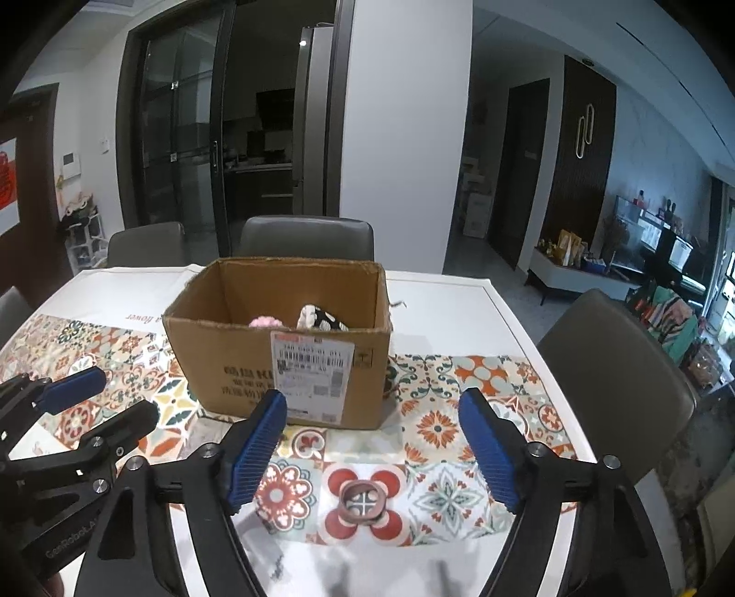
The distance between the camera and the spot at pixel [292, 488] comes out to 24.7cm.
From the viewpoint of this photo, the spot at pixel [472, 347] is 46.3cm away.
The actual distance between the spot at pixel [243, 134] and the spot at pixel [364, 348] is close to 388.8cm.
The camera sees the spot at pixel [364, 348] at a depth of 24.0cm.
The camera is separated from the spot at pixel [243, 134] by 283.4cm.
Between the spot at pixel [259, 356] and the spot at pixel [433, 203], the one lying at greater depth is the spot at pixel [433, 203].
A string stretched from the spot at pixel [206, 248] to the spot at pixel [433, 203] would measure 144.3cm.
